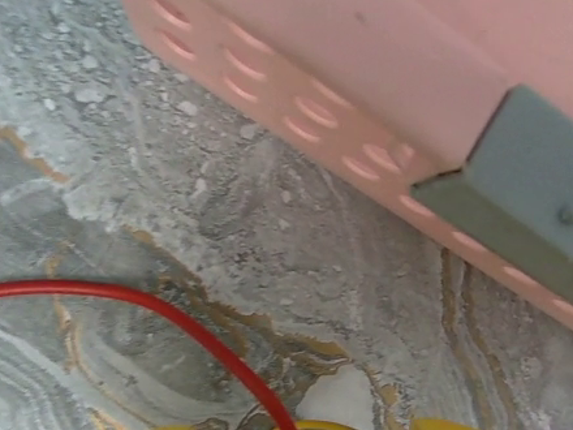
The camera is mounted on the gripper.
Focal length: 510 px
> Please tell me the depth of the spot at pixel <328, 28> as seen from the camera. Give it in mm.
44 millimeters
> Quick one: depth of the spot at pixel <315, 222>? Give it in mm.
127 millimeters
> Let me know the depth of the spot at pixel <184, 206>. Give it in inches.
4.8 inches
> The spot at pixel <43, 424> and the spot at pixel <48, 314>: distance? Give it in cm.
2.5 centimeters
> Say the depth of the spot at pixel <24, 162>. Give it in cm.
11.8 centimeters
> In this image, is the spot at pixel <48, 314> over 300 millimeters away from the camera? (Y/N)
N
